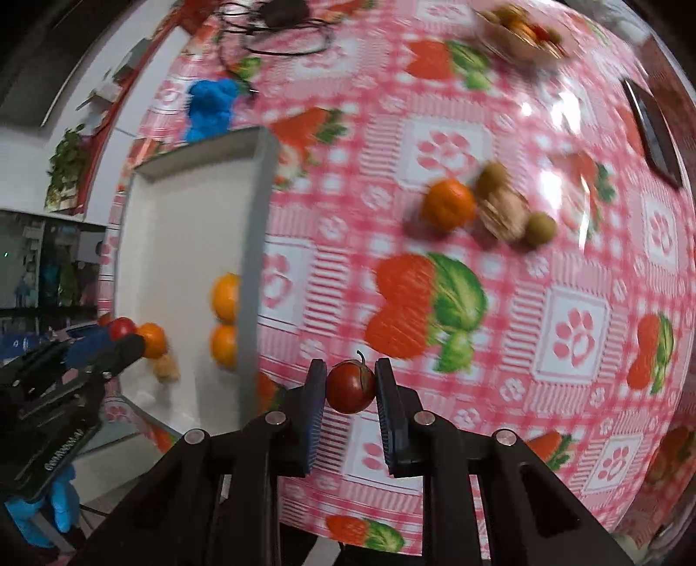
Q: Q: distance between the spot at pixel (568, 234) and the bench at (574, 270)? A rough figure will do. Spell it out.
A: Three centimetres
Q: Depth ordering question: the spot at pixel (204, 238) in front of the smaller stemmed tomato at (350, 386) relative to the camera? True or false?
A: False
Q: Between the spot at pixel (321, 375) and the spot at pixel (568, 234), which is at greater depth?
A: The spot at pixel (568, 234)
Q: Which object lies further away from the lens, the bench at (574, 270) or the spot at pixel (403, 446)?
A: The bench at (574, 270)
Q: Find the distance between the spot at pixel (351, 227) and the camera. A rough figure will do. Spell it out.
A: Twenty centimetres
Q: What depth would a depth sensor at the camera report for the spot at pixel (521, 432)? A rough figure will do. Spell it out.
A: Sixteen centimetres
